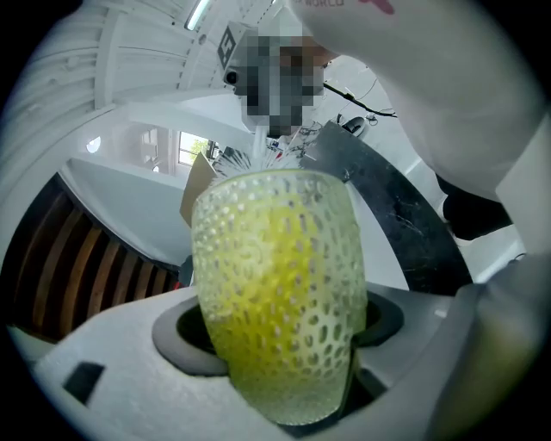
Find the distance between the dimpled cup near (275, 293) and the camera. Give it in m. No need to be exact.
It's roughly 0.04 m from the lens.
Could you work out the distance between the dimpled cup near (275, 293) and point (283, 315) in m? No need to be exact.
Roughly 0.01 m.
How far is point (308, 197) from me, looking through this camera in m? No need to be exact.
The depth is 0.05 m.
